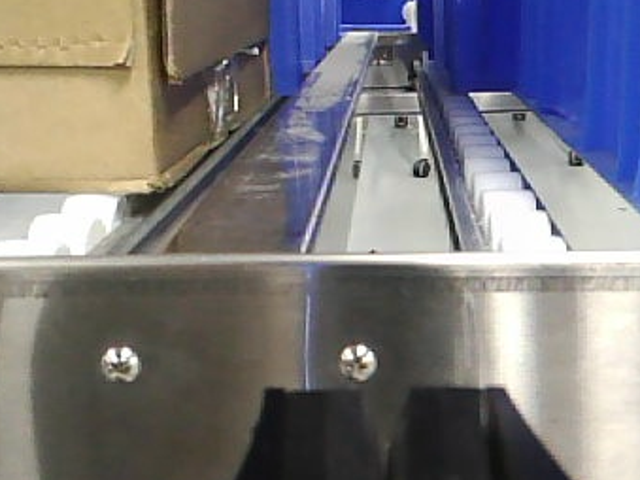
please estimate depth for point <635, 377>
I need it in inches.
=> about 8.8 inches
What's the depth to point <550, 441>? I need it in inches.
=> about 8.9 inches
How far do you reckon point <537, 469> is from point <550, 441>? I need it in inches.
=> about 5.6 inches
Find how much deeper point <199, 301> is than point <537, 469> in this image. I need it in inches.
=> about 5.4 inches
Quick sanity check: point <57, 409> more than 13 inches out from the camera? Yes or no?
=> no
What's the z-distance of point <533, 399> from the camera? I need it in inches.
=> about 8.9 inches
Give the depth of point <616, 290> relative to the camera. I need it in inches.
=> about 8.6 inches
